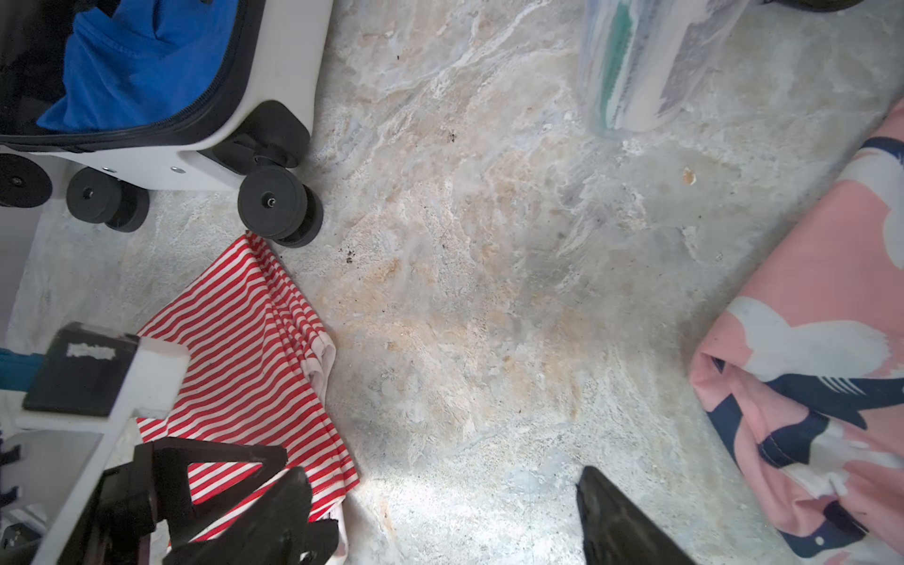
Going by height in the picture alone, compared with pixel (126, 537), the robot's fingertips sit higher.
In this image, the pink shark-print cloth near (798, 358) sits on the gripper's right.
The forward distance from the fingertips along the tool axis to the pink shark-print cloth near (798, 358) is 76 mm.
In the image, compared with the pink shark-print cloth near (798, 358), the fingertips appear lower.
